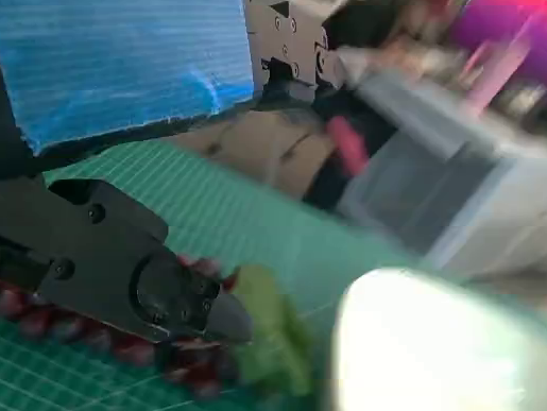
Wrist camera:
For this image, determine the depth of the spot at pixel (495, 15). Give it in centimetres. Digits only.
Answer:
174.5
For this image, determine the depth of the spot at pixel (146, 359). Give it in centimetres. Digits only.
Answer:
23.2
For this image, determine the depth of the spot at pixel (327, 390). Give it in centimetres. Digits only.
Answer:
23.9
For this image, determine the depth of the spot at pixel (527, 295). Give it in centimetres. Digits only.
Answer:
220.0
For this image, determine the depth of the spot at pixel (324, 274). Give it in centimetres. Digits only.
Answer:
39.3
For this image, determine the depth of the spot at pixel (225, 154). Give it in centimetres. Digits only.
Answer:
196.5
